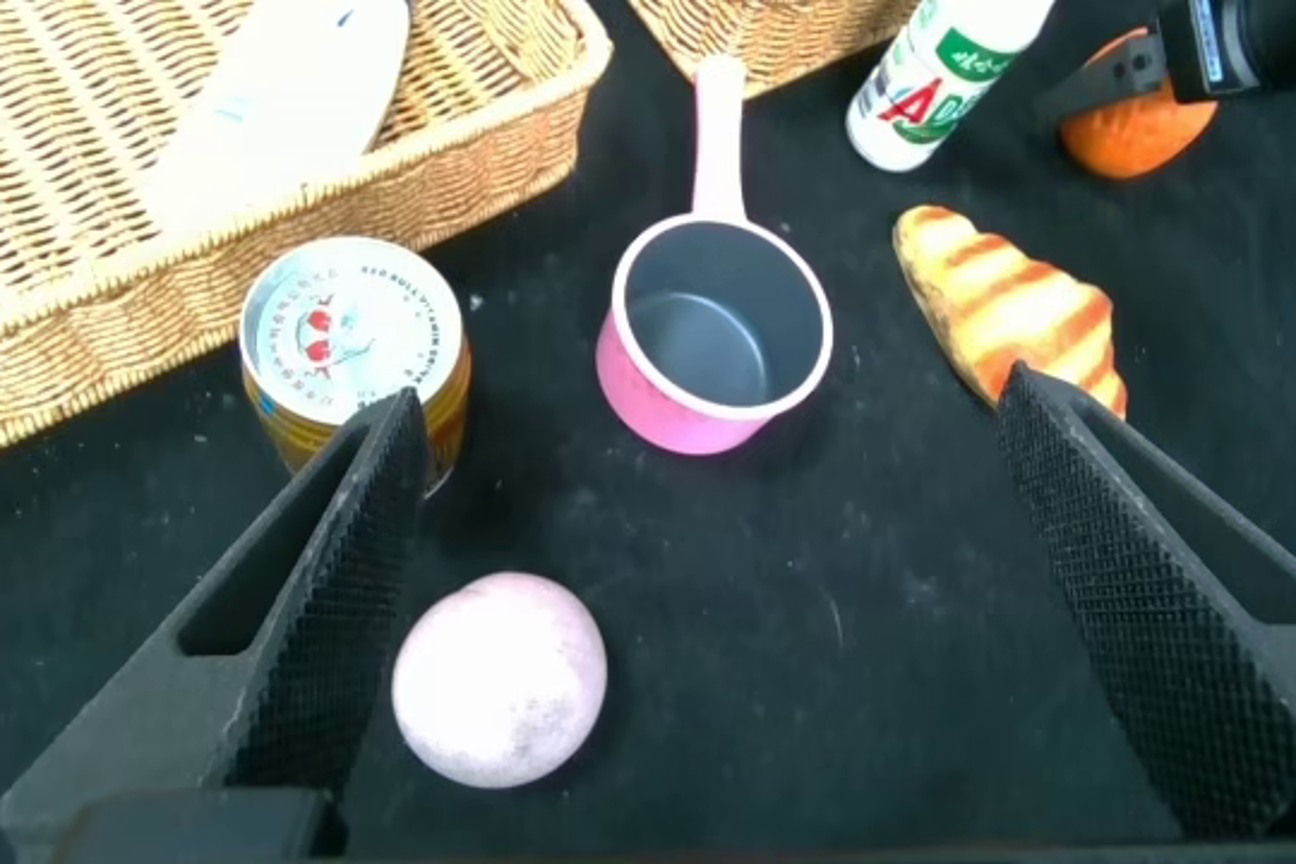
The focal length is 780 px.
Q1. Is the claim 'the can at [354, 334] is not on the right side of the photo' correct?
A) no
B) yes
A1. B

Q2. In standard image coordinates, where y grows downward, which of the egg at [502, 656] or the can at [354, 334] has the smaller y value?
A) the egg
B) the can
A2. B

